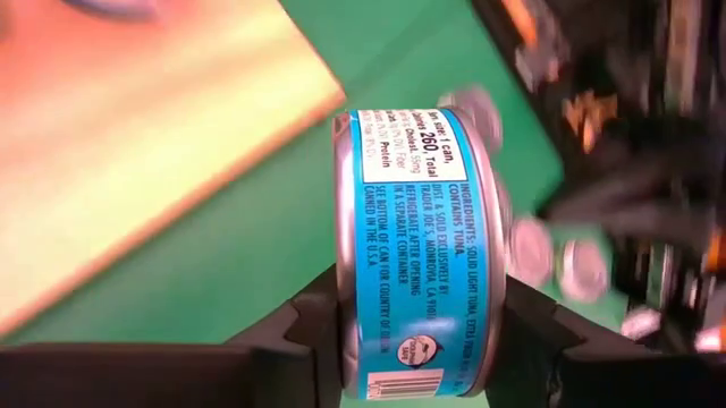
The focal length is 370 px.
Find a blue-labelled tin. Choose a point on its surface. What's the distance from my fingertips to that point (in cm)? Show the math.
Where the fingertips would meet: at (400, 271), depth ~ 11.0 cm
Blue-labelled tin: at (414, 228), depth ~ 7.3 cm
Ahead = object depth - fingertip depth = 7.3 - 11.0 = -3.7 cm
Right of the fingertips ~ 0.0 cm
Down from the fingertips ~ -1.5 cm
Distance = sqrt(ahead**2 + right**2 + down**2) = sqrt((-3.7)**2 + 0.0**2 + (-1.5)**2) = 4.0 cm
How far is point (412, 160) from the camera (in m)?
0.081
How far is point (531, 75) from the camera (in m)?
0.571
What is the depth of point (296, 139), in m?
0.319
